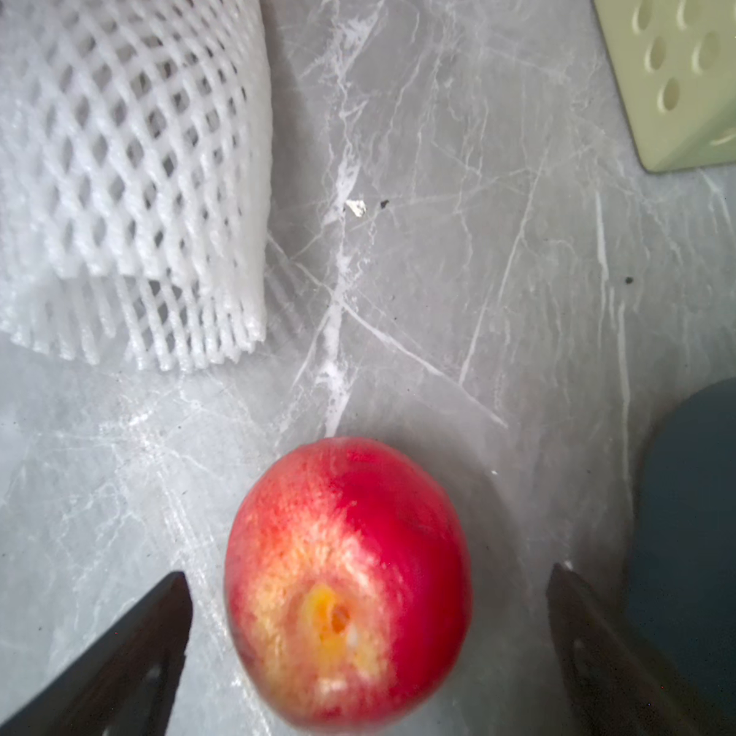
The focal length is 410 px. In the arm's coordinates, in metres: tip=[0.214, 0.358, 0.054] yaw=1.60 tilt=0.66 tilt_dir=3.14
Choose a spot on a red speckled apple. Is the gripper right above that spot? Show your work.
Red speckled apple: at (349, 596)
Where the gripper would land: (373, 594)
Offset right in the image: about -0.006 m
Offset up in the image: about 0.001 m
Image right, in the arm's axes = (cos(yaw), sin(yaw)) = (cos(1.60), sin(1.60)) = (-0.029, 1.000)
Image up, in the arm's axes = (-sin(yaw), cos(yaw)) = (-1.000, -0.029)
Move = offset right * image right + offset up * image up = -0.006 * (-0.029, 1.000) + 0.001 * (-1.000, -0.029) = (-0.001, -0.006) m
New position = tip + move = (0.214, 0.358) + (-0.001, -0.006) = (0.213, 0.352) m
Length of the move = sqrt((-0.001)^2 + (-0.006)^2) = 0.006 m
Lined up (within 0.02 m)? 0.006 < 0.02, so yes
